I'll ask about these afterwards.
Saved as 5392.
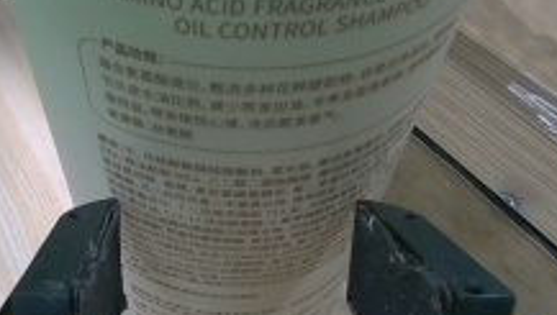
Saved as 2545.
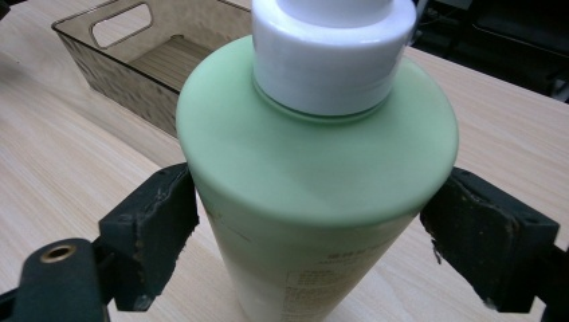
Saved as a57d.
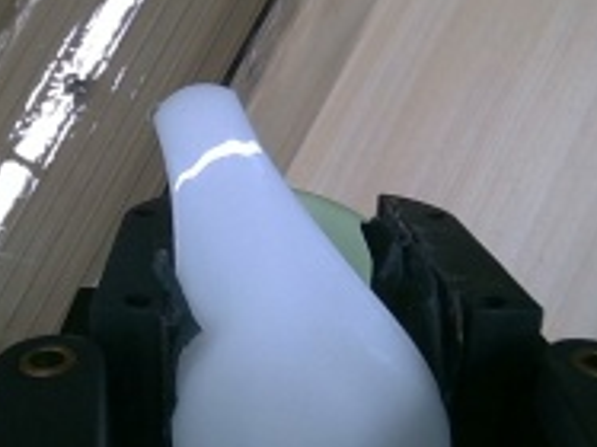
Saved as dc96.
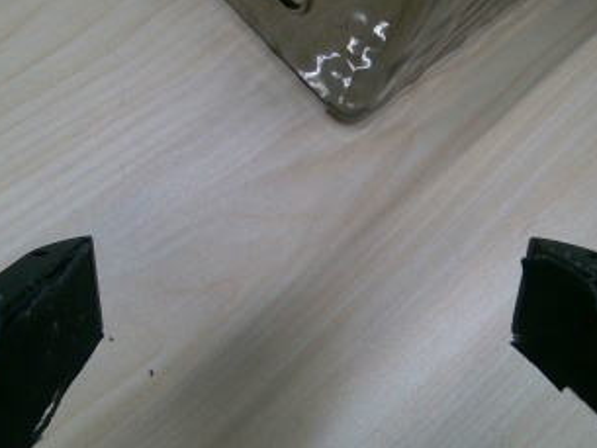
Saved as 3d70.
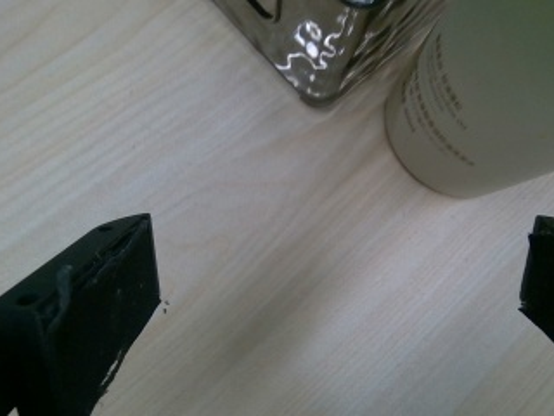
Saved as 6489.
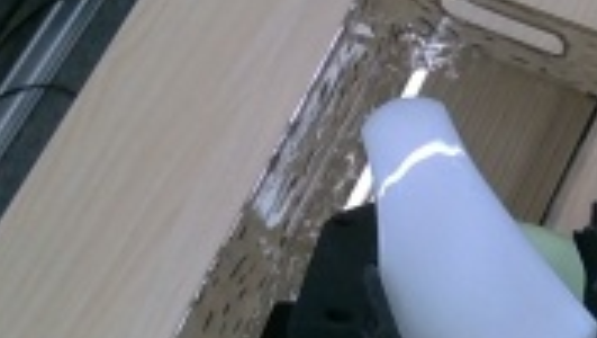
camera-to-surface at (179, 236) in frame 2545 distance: 8.1 cm
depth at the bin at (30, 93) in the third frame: 32.8 cm
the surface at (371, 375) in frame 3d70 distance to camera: 16.4 cm
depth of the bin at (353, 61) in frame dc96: 14.1 cm
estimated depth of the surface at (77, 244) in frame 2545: 6.2 cm
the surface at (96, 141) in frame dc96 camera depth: 15.7 cm
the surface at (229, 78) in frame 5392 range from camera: 8.7 cm
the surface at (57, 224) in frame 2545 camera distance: 24.5 cm
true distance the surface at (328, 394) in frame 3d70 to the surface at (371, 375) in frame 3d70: 2.1 cm
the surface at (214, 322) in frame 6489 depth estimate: 43.4 cm
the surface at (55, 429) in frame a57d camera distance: 6.1 cm
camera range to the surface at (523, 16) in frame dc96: 19.9 cm
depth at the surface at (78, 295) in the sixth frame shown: 51.5 cm
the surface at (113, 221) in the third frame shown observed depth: 32.3 cm
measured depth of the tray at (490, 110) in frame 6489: 46.9 cm
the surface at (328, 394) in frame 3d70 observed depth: 16.1 cm
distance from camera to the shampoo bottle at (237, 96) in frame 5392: 8.9 cm
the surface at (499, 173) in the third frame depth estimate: 34.6 cm
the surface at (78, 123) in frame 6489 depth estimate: 55.6 cm
